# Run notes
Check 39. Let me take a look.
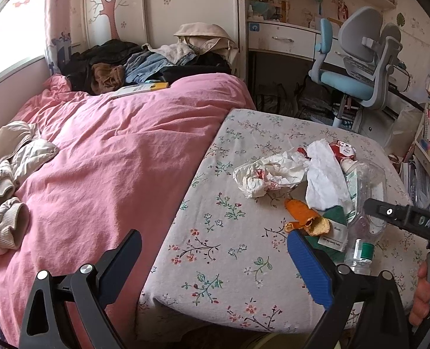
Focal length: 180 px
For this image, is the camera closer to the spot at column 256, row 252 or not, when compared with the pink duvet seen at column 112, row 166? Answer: yep
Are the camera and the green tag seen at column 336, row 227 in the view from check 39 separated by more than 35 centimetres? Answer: nope
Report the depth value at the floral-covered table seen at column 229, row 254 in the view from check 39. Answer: 20.0 centimetres
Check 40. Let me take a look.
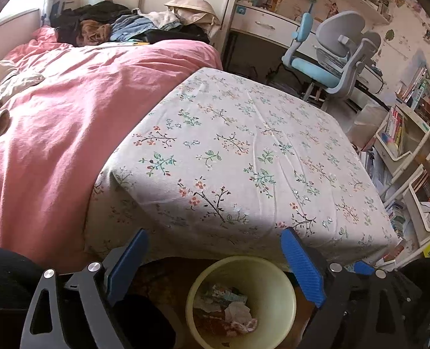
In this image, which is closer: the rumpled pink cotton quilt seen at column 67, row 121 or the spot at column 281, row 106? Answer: the rumpled pink cotton quilt seen at column 67, row 121
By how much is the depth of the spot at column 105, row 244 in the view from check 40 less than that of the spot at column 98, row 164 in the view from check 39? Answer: 4.1 centimetres
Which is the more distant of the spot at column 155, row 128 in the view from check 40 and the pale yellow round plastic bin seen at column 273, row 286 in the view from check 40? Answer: the pale yellow round plastic bin seen at column 273, row 286 in the view from check 40
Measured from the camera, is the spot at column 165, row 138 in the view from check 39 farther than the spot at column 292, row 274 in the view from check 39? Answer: yep
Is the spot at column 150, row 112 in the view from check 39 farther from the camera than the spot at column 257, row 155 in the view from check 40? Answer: yep
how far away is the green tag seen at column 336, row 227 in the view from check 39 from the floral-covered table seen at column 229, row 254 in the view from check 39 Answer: 13.5 centimetres
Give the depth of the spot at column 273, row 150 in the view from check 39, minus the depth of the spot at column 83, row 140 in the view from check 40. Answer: 17.3 centimetres
